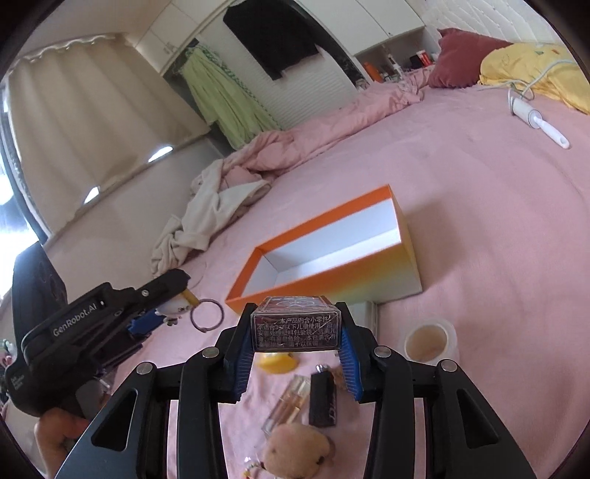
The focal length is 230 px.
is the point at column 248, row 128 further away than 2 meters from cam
No.
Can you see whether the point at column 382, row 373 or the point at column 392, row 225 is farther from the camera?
point at column 392, row 225
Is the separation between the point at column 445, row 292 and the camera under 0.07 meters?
No.
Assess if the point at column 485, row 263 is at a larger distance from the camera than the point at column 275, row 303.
Yes.
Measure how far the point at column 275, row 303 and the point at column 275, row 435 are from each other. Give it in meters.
0.124
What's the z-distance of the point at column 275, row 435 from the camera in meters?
0.138
